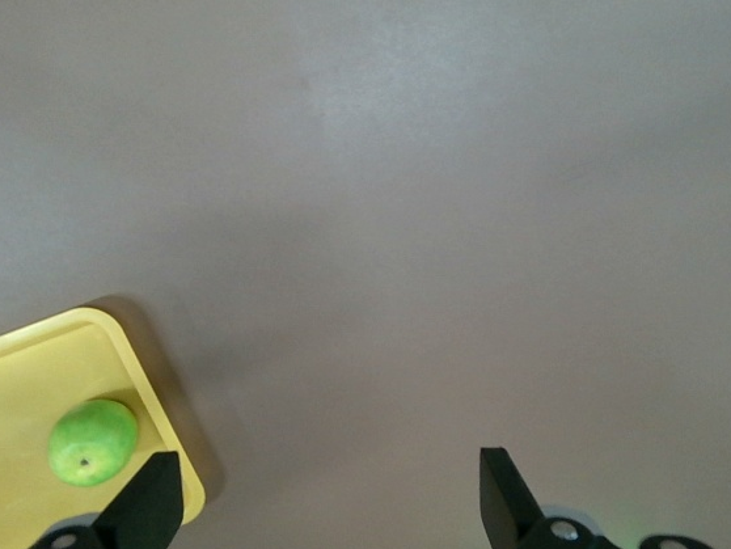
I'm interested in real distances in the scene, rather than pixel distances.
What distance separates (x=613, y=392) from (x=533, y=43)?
16.34 inches

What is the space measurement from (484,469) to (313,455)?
18.81 inches

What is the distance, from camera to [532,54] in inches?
20.13

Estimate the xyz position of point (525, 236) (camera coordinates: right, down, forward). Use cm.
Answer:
(17.6, -4.2, 55.7)

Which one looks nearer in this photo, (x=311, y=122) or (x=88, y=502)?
(x=311, y=122)

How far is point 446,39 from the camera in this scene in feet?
1.632

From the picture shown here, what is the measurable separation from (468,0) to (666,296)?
1.322 ft

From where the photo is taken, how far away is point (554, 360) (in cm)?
59.7

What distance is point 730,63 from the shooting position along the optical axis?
0.539 metres

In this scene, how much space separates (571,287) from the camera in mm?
578

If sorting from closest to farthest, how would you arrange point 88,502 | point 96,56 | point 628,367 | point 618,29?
point 96,56 → point 618,29 → point 88,502 → point 628,367

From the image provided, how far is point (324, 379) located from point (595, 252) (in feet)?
1.107

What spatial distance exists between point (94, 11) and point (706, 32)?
0.608 m

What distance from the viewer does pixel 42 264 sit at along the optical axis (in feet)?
1.636

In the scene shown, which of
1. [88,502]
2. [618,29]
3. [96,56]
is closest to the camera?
[96,56]

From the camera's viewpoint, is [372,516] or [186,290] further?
[372,516]

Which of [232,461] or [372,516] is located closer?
[232,461]

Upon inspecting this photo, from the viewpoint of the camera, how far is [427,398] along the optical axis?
1.928 ft

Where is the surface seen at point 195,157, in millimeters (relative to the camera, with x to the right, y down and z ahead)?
(-166, -114, 494)

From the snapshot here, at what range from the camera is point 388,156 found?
0.518 m

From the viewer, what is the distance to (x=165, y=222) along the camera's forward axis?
50.5 cm

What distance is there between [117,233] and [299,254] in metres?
0.181

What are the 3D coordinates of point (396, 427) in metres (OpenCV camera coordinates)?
(0.036, 0.179, 0.591)
